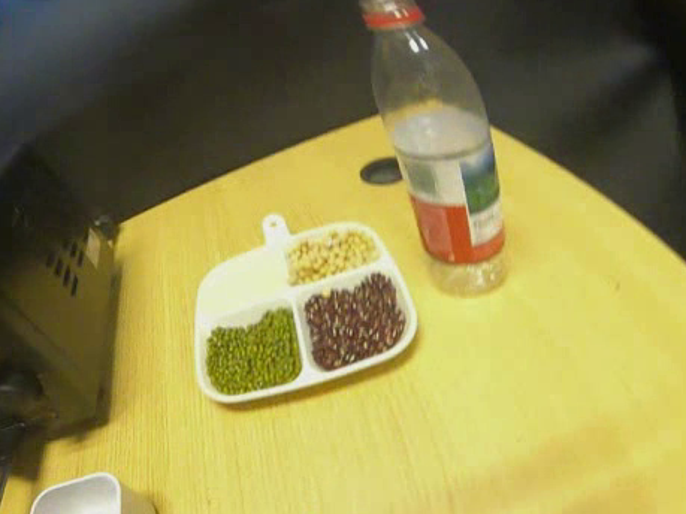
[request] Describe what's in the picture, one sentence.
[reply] A white divided tray holding green, dark red and pale yellow beans or grains sits near a partly filled clear bottle with a red cap, with part of a small white container and a dark metal object at the left.
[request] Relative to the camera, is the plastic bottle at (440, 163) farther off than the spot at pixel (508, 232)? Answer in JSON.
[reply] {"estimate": false}
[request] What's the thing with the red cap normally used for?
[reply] holding drinks
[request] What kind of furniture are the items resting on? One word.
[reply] table
